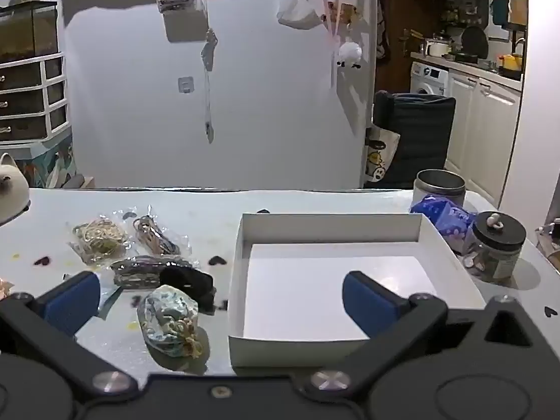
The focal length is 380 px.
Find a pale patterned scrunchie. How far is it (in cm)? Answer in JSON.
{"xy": [171, 318], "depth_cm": 39.6}
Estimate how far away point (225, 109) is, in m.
1.35
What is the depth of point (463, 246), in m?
0.53
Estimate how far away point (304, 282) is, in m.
0.52
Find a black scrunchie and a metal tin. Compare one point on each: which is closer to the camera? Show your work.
Black scrunchie: pixel (189, 279), depth ~ 47.7 cm
Metal tin: pixel (440, 186), depth ~ 64.4 cm
Depths: 47.7 < 64.4
Closer: black scrunchie
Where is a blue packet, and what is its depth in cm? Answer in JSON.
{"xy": [445, 215], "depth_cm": 56.3}
